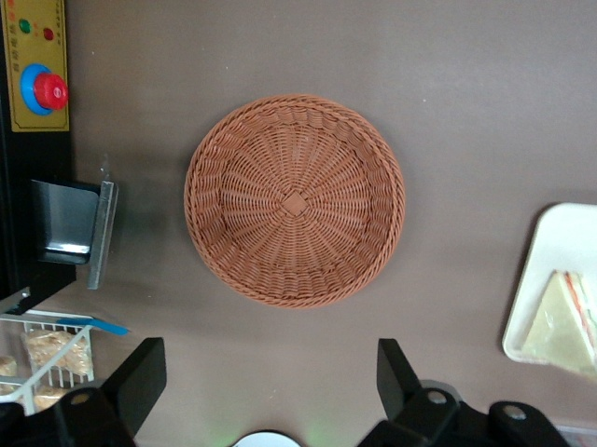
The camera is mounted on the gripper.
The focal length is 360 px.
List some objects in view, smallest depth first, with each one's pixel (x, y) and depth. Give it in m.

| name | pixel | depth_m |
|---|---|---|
| black machine | [50, 223] | 0.478 |
| round wicker basket | [295, 201] | 0.518 |
| white rectangular tray | [564, 238] | 0.526 |
| wrapped sandwich | [562, 331] | 0.549 |
| packaged bread | [42, 345] | 0.594 |
| packaged bread | [45, 397] | 0.620 |
| white wire basket | [50, 374] | 0.631 |

